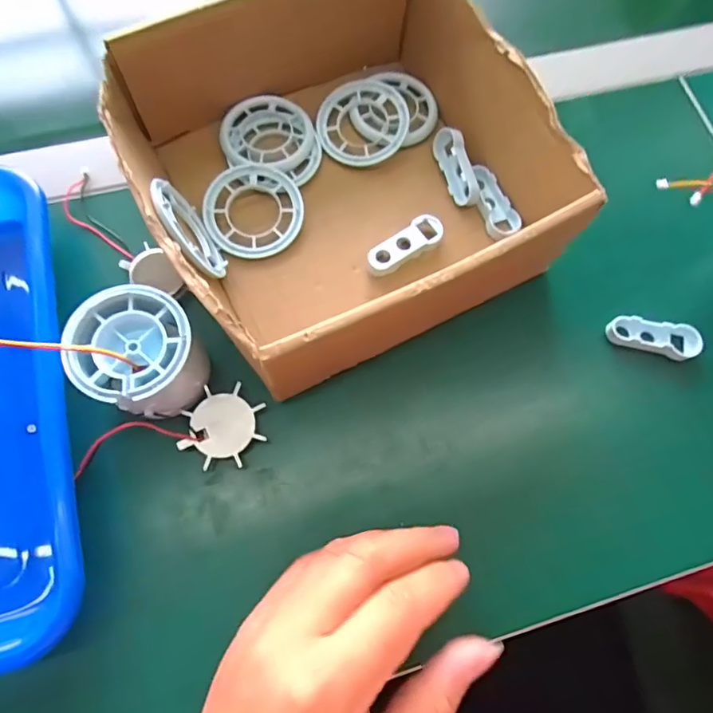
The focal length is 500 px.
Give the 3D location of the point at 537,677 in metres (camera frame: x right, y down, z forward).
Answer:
(0.136, 0.241, 0.376)

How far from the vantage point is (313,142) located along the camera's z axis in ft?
1.033

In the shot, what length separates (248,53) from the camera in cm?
30.3

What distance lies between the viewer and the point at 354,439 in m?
0.268

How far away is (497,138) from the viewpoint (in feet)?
0.987

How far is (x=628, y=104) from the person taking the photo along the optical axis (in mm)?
390

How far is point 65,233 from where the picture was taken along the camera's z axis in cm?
31.3

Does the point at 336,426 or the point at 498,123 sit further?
the point at 498,123

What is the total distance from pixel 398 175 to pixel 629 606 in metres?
0.979

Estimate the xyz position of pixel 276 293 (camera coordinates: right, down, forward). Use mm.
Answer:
(-46, -37, 290)

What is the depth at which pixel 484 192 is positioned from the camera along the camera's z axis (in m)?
0.317

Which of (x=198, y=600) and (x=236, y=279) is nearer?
(x=198, y=600)

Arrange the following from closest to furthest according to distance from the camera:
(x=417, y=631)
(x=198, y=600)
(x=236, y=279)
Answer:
(x=417, y=631) < (x=198, y=600) < (x=236, y=279)

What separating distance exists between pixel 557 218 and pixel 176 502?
230 millimetres

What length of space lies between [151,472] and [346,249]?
16.3 cm

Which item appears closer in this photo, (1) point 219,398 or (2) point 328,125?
(1) point 219,398

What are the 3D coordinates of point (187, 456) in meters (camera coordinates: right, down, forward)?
(-0.086, 0.051, 0.253)

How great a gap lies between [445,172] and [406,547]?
22.5 centimetres

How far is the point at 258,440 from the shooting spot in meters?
0.258

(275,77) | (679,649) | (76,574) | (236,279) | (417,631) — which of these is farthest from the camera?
(679,649)

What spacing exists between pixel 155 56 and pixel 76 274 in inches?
5.51

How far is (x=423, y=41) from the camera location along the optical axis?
32.3cm

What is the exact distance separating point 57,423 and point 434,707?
0.202 metres
